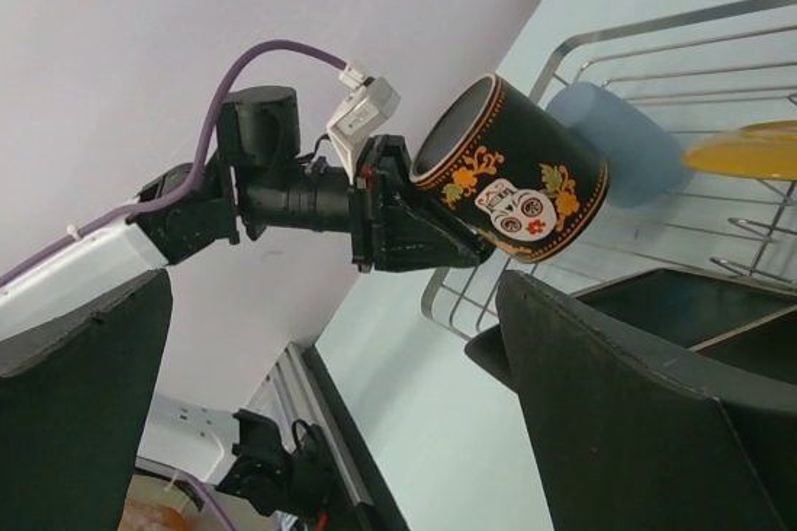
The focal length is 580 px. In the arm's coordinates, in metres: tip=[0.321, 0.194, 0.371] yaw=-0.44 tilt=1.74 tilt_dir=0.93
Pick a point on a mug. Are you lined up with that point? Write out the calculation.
Mug: at (517, 177)
Spot straight below the gripper: below the picture
Offset right in the picture ~ 0.000 m
Offset up in the picture ~ 0.225 m
Picture right, in the arm's axes = (cos(yaw), sin(yaw)) = (cos(-0.44), sin(-0.44)) = (0.905, -0.426)
Picture up, in the arm's axes = (-sin(yaw), cos(yaw)) = (0.426, 0.905)
Move = offset right * picture right + offset up * picture up = 0.000 * (0.905, -0.426) + 0.225 * (0.426, 0.905) = (0.096, 0.204) m
Goal = tip + move = (0.321, 0.194) + (0.096, 0.204) = (0.417, 0.398) m
Length of the move = sqrt(0.096**2 + 0.204**2) = 0.225 m
Lined up (within 0.02 m)? 0.225 >= 0.02, so no
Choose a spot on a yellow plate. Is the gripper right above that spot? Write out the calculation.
Yellow plate: at (759, 151)
Spot straight below the gripper: below the picture
Offset right in the picture ~ 0.114 m
Offset up in the picture ~ 0.160 m
Picture right, in the arm's axes = (cos(yaw), sin(yaw)) = (cos(-0.44), sin(-0.44)) = (0.905, -0.426)
Picture up, in the arm's axes = (-sin(yaw), cos(yaw)) = (0.426, 0.905)
Move = offset right * picture right + offset up * picture up = 0.114 * (0.905, -0.426) + 0.160 * (0.426, 0.905) = (0.171, 0.096) m
Goal = tip + move = (0.321, 0.194) + (0.171, 0.096) = (0.492, 0.290) m
Length of the move = sqrt(0.171**2 + 0.096**2) = 0.196 m
Lined up (within 0.02 m)? 0.196 >= 0.02, so no
